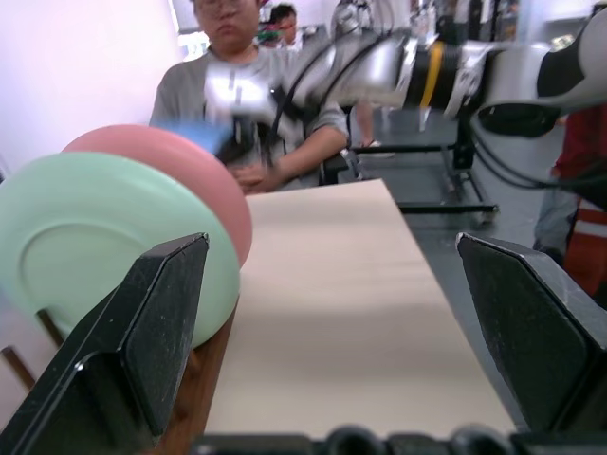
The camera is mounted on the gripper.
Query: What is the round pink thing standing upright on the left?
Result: A pink plate
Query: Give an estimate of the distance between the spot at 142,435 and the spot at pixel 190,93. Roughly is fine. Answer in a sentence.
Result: That's roughly 968 mm.
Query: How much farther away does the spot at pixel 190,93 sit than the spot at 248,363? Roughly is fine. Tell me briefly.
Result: Around 595 mm deeper.
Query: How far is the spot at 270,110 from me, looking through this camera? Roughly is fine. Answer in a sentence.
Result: It's roughly 394 mm from the lens.
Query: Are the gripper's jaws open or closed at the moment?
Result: The gripper is open.
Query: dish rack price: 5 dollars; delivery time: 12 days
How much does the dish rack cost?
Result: The dish rack costs 5 dollars.
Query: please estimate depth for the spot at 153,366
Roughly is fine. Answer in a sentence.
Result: It's roughly 67 mm from the lens.
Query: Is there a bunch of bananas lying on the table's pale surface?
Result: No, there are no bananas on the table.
